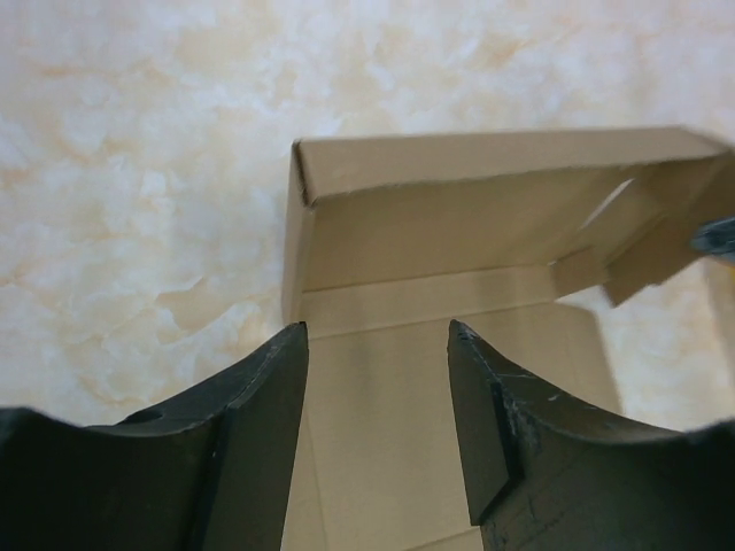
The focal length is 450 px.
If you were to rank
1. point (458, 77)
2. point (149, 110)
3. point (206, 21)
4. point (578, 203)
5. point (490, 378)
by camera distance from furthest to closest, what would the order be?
point (458, 77) → point (206, 21) → point (149, 110) → point (578, 203) → point (490, 378)

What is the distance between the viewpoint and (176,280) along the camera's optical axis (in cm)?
26.3

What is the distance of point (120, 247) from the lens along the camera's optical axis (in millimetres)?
259

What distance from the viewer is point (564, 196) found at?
251 millimetres

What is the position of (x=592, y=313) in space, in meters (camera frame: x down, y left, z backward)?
(0.028, -0.164, -0.336)

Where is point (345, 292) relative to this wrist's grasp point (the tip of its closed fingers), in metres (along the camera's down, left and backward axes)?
(-0.009, 0.019, -0.140)

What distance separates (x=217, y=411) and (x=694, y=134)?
0.832 feet

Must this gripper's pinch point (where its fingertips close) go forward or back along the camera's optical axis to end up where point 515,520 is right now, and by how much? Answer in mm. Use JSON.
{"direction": "back", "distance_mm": 73}

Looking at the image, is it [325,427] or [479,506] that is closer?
[479,506]

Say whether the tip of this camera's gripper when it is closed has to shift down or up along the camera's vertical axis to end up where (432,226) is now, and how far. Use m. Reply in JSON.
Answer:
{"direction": "up", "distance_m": 0.046}

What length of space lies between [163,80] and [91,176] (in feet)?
0.259

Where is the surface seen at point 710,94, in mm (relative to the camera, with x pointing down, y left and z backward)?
(-177, -328, -432)

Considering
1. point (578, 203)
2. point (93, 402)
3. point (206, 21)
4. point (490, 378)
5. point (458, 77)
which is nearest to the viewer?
point (490, 378)

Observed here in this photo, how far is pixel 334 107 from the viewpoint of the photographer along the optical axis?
1.046ft

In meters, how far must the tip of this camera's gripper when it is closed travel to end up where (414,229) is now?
0.108

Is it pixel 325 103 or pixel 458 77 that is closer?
pixel 325 103

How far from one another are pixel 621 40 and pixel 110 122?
439 mm

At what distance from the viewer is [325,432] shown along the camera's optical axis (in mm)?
266

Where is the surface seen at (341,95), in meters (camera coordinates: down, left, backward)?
(-0.130, 0.023, -0.323)

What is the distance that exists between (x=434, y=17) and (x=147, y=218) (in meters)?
0.273

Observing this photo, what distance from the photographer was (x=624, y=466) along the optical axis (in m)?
0.046

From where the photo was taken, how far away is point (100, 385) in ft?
0.789

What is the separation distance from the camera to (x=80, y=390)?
238 mm

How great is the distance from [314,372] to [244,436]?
0.640ft

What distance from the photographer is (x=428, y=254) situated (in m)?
0.277

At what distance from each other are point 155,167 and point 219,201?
44 mm
